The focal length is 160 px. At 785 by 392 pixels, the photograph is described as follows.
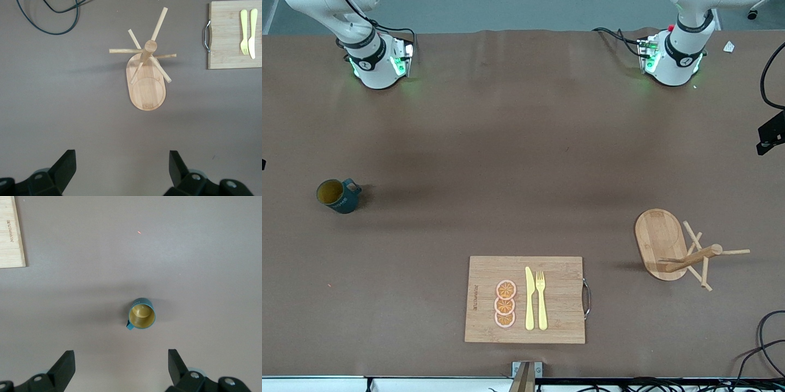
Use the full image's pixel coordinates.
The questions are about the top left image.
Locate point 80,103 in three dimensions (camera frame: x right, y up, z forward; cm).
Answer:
(-19.9, -1.6, 61.4)

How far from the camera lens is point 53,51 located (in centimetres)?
59.0

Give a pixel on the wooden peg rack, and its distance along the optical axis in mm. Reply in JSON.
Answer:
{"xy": [147, 73], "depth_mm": 594}

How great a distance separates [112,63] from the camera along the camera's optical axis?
23.54 inches

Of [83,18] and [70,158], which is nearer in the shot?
[70,158]

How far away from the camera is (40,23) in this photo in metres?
0.577

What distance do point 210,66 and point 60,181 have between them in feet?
2.008

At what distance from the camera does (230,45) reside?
578 mm

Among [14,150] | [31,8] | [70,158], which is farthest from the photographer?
[14,150]

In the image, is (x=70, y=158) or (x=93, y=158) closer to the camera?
(x=70, y=158)

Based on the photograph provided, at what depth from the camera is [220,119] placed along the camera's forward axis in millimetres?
628

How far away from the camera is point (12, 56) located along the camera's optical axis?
1.935 feet

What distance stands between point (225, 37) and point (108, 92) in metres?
0.474

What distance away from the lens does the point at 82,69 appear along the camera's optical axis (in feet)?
1.965

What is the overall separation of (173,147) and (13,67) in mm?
696

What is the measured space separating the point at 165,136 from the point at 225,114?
256mm

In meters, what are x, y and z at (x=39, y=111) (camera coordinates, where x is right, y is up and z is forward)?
(-0.362, -0.045, 0.616)

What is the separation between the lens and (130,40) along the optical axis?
1.932ft
